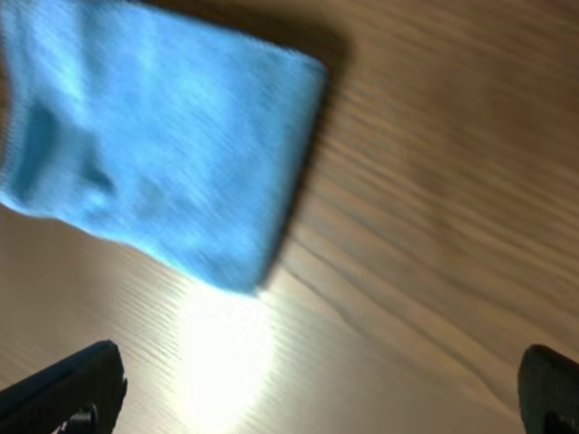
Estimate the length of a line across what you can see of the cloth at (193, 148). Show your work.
True size ≈ 16.1 cm
Opposite edges: (10, 91), (295, 180)
Size in the image = √((295 - 10)² + (180 - 91)²) = 299 px
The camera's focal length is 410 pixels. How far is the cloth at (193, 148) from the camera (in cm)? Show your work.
Distance from the camera = focal length × true size / size in the image = 410 × 16.1 / 299 = 22.1 cm
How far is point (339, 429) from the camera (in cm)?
24.2
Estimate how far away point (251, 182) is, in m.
0.215
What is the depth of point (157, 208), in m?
0.231
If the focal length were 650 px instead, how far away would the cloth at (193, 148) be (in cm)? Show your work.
Distance from the camera = focal length × true size / size in the image = 650 × 16.1 / 299 = 35.0 cm
